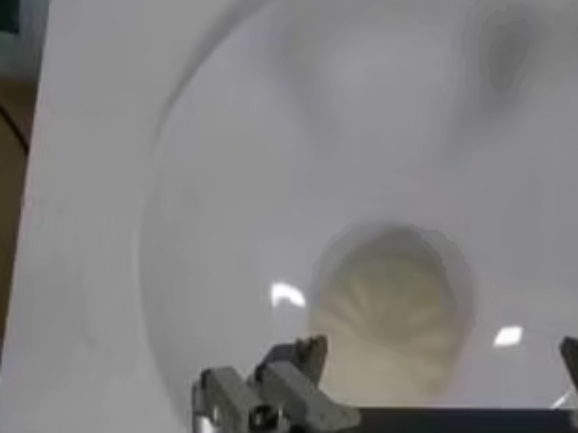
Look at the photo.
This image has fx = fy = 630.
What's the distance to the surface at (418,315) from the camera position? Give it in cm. 29.4 cm
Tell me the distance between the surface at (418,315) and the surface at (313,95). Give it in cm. 12.4 cm
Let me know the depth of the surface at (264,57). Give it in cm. 31.8 cm
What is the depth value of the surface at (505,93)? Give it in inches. 12.3 in
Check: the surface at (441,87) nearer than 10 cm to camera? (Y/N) N
